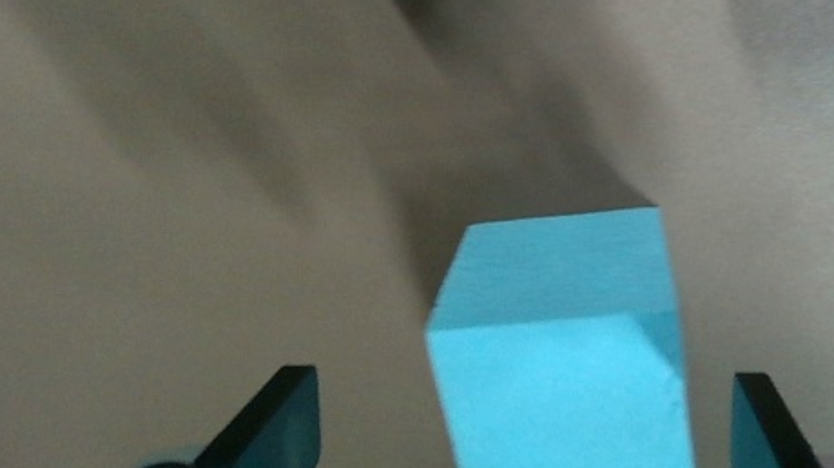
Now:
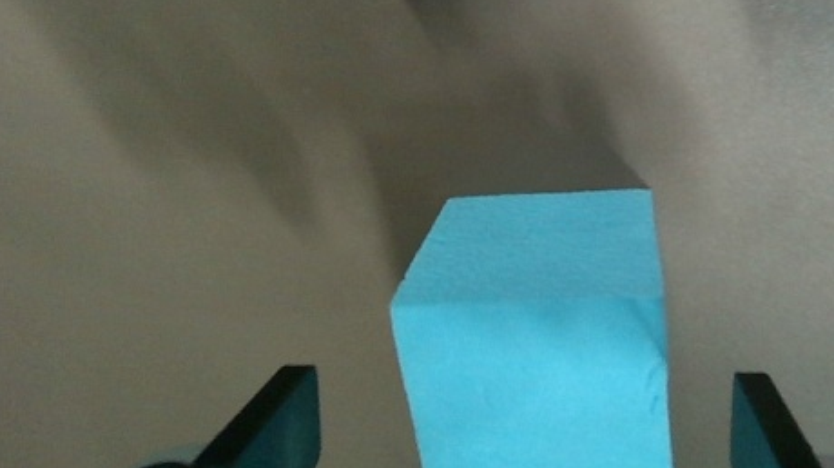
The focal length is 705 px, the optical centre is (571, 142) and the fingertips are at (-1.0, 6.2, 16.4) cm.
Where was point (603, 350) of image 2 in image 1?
[623, 362]
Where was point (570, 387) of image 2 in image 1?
[594, 397]
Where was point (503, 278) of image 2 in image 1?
[526, 299]
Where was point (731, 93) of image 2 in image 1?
[729, 114]
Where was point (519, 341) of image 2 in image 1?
[545, 357]
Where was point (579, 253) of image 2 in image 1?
[595, 271]
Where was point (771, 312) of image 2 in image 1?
[775, 315]
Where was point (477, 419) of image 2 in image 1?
[510, 432]
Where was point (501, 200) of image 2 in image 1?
[520, 224]
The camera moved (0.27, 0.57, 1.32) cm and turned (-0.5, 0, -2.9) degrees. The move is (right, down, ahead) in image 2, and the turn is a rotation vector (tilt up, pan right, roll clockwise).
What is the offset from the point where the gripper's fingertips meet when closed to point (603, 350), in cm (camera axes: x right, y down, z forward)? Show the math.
Match in image 1: (623, 362)
Lens distortion: small
Without the rotation = (623, 362) rotated by (0.5, 0, 2.9) degrees = (612, 358)
Parallax in x = 612 - 603 = 9 px, too small to triangulate
Depth: about 14.4 cm
Right of the camera = (x - centre x) * depth / focal length = (603 - 571) * 14.4 / 705 = 0.7 cm
Down from the camera = (y - centre y) * depth / focal length = (350 - 142) * 14.4 / 705 = 4.2 cm
Offset = (right, down, depth) - fingertips = (0.7, 4.2, 14.4) - (-1.0, 6.2, 16.4) = (1.7, -2.0, -2.0) cm
Between the fingers? no
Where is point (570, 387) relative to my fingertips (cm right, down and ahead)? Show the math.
Match in image 1: (594, 397)
Lens distortion: small, but the shift is too small to rely on once the turn is undone
Depth: about 14.7 cm
Right of the camera = (x - centre x) * depth / focal length = (570 - 571) * 14.7 / 705 = 0.0 cm
Down from the camera = (y - centre y) * depth / focal length = (387 - 142) * 14.7 / 705 = 5.1 cm
Offset = (right, down, depth) - fingertips = (0.0, 5.1, 14.7) - (-1.0, 6.2, 16.4) = (1.0, -1.1, -1.7) cm
Between the fingers? maybe
